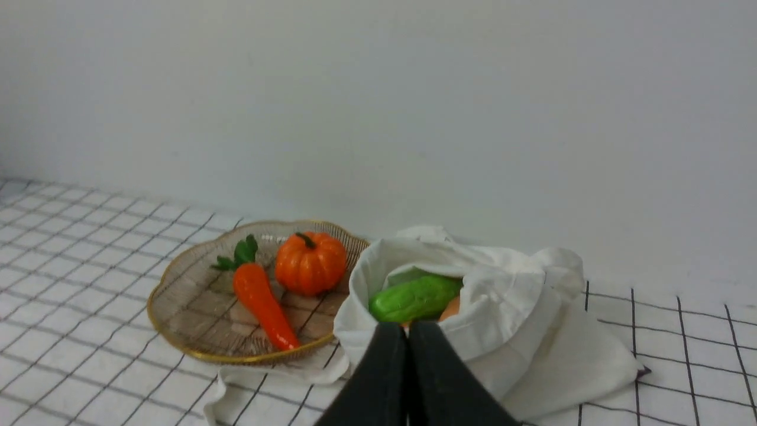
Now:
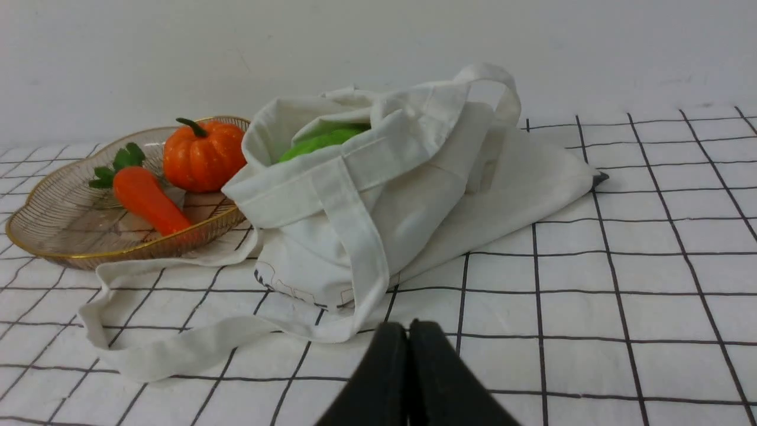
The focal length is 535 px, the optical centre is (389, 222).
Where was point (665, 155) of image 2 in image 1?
[704, 355]
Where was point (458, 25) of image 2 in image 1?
[541, 196]
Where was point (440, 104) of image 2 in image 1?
[519, 295]
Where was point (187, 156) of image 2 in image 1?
[298, 266]
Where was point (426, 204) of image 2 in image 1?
[494, 380]
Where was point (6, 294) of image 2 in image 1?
[138, 365]
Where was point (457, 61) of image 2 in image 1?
[535, 222]
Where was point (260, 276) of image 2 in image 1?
hidden
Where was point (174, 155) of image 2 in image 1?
[287, 262]
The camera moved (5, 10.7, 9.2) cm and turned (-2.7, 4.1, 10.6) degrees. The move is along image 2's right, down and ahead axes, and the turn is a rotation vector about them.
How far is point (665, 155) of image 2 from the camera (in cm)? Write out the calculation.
Match in image 1: (704, 355)
Lens distortion: small
Corrected for the turn = (704, 355) rotated by (2.7, -4.1, -10.6) degrees = (668, 270)
Parallax in y = 270 - 155 = 115 px
Pixels from centre = 270 - 222 = 48 px
Depth = (focal length * move down - pixels from centre * move ahead) / parallax = (535 * 10.7 - 48 * 9.2) / 115 = (5724.5 - 441.6) / 115 = 5282.9 / 115 = 45.9 cm
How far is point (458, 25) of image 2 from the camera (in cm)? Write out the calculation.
Match in image 1: (541, 196)
Lens distortion: small
Corrected for the turn = (541, 196) rotated by (2.7, -4.1, -10.6) degrees = (492, 148)
Parallax in y = 148 - 25 = 123 px
Pixels from centre = 148 - 222 = -74 px
Depth = (focal length * move down - pixels from centre * move ahead) / parallax = (535 * 10.7 - (-74) * 9.2) / 123 = (5724.5 - (-680.8)) / 123 = 6405.3 / 123 = 52.1 cm
